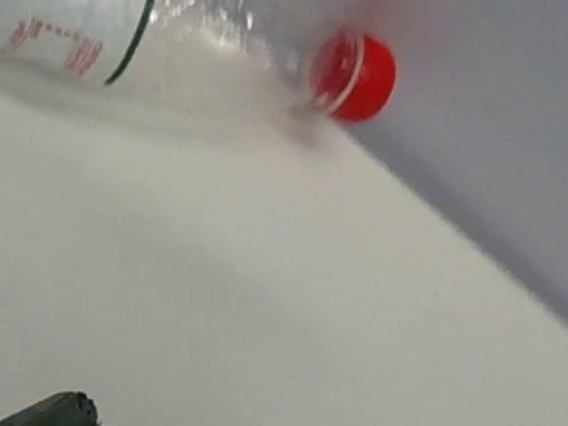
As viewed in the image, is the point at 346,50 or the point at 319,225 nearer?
the point at 346,50

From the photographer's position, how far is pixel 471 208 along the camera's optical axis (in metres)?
0.371

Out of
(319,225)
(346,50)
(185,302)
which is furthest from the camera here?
(319,225)

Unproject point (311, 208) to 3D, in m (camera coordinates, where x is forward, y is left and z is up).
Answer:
(0.319, -0.011, 0.001)

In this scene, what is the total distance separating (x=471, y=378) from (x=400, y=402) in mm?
49

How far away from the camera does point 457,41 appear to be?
11.73 inches

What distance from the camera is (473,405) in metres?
0.347

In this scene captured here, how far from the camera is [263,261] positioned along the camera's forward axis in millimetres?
296

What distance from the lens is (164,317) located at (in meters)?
0.263

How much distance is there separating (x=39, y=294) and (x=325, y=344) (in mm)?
108

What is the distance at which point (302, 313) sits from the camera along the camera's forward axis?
30.0 centimetres

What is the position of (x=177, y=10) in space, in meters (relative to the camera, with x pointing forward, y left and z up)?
(0.245, 0.029, 0.056)

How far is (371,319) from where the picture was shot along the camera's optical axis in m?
0.323

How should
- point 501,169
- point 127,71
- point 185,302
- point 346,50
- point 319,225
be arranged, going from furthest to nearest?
1. point 501,169
2. point 319,225
3. point 346,50
4. point 185,302
5. point 127,71

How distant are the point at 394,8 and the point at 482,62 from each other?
37 mm

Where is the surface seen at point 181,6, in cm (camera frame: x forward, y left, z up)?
(24.8, 2.8, 5.7)

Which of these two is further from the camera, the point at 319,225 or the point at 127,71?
the point at 319,225

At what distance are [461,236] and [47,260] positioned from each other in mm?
202

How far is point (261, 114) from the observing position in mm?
316

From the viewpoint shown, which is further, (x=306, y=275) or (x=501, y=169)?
(x=501, y=169)

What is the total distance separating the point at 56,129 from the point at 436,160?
16.0 cm

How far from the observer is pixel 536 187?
346 mm

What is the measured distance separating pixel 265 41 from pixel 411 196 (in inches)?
4.23
